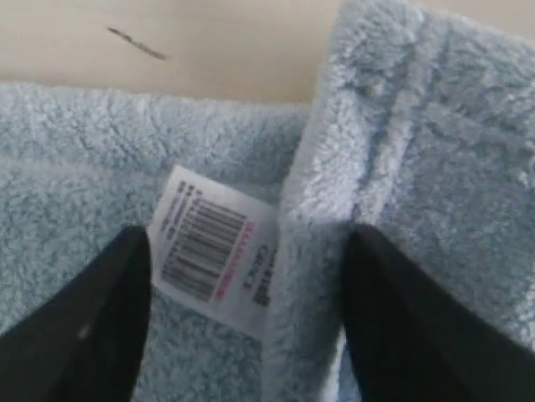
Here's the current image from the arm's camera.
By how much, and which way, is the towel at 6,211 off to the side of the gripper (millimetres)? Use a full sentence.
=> Measured left/right from the fingertips, the towel at 6,211 sits 61 millimetres to the left.
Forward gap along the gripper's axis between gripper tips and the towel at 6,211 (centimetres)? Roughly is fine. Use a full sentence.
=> The forward distance from the fingertips along the gripper's axis to the towel at 6,211 is 2 centimetres.
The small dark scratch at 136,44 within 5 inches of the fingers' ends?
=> yes
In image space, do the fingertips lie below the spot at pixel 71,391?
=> No.
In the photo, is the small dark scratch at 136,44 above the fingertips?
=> Yes.
